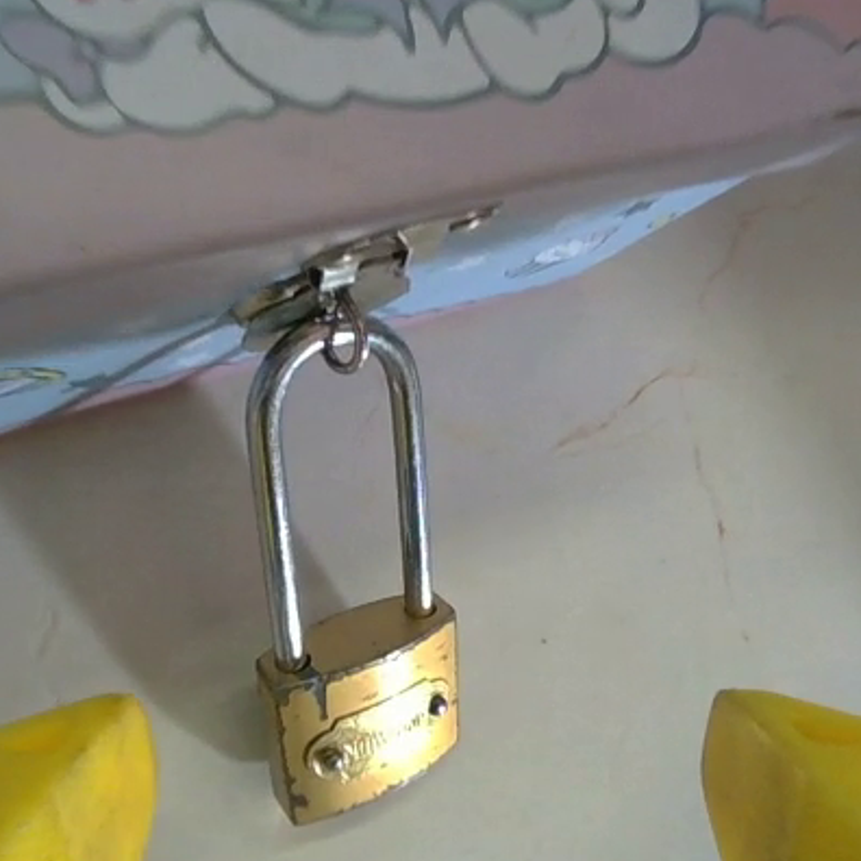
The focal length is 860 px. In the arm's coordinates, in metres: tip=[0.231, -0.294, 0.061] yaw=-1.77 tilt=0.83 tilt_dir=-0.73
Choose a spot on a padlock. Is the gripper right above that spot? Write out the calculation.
Padlock: pixel (357, 690)
Where the gripper would land: (332, 716)
Gap right in the picture: about 0.004 m
Gap up in the picture: about 0.003 m
Picture right, in the arm's axes = (cos(yaw), sin(yaw)) = (cos(-1.77), sin(-1.77)) = (-0.198, -0.980)
Picture up, in the arm's axes = (-sin(yaw), cos(yaw)) = (0.980, -0.198)
Move = gap right * picture right + gap up * picture up = 0.004 * (-0.198, -0.980) + 0.003 * (0.980, -0.198) = (0.002, -0.005) m
Target = tip + move = (0.231, -0.294) + (0.002, -0.005) = (0.233, -0.299) m
Length of the move = sqrt(0.002^2 + (-0.005)^2) = 0.005 m
Lined up (within 0.02 m)? 0.005 < 0.02, so yes
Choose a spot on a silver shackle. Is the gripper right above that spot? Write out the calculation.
Silver shackle: pixel (314, 338)
Where the gripper would land: (332, 716)
Gap right in the picture: about -0.012 m
Gap up in the picture: about 0.045 m
Picture right, in the arm's axes = (cos(yaw), sin(yaw)) = (cos(-1.77), sin(-1.77)) = (-0.198, -0.980)
Picture up, in the arm's axes = (-sin(yaw), cos(yaw)) = (0.980, -0.198)
Move = gap right * picture right + gap up * picture up = -0.012 * (-0.198, -0.980) + 0.045 * (0.980, -0.198) = (0.046, 0.003) m
Target = tip + move = (0.231, -0.294) + (0.046, 0.003) = (0.277, -0.291) m
Length of the move = sqrt(0.046^2 + 0.003^2) = 0.046 m
Lined up (within 0.02 m)? 0.046 >= 0.02, so no
